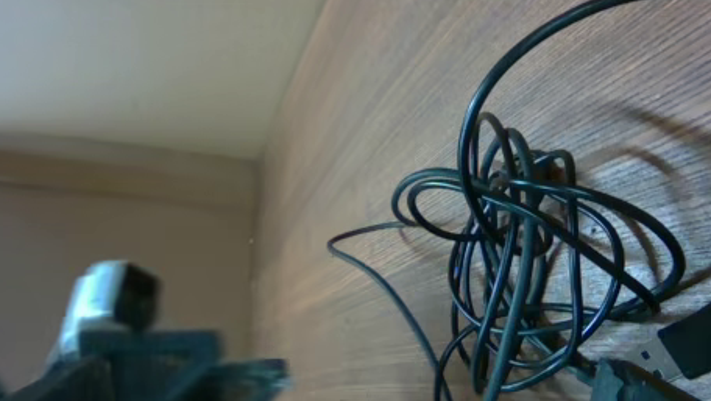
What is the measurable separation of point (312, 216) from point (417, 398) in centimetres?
32.8

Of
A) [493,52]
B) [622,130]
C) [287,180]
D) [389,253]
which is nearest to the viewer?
[622,130]

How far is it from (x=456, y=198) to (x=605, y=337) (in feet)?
0.423

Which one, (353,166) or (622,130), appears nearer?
(622,130)

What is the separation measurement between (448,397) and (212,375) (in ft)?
0.500

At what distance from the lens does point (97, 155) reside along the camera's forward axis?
1.019 meters

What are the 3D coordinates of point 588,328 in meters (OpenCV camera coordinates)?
(0.086, 0.047, 0.186)

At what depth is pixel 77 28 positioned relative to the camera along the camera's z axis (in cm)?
69.8

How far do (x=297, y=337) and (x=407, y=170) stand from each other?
0.348m

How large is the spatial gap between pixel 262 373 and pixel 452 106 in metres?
0.209

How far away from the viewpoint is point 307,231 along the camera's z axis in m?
0.633

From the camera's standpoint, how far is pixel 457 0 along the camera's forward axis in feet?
1.056

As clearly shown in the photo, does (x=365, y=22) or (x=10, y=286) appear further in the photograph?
(x=10, y=286)

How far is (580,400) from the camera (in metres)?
0.200

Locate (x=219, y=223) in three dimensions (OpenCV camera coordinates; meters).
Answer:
(-0.282, 0.048, 1.052)

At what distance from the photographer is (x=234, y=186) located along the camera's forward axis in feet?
3.535

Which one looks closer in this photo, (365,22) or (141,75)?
(365,22)

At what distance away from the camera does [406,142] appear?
0.379 metres

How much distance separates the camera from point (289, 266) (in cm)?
71.2

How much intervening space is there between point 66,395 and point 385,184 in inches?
13.32

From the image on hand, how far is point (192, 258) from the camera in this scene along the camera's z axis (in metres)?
1.017

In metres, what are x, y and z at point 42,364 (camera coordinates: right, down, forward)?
(-0.552, 0.289, 0.893)

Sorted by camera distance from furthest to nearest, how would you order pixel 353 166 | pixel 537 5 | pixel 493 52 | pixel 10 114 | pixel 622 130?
pixel 10 114, pixel 353 166, pixel 493 52, pixel 537 5, pixel 622 130
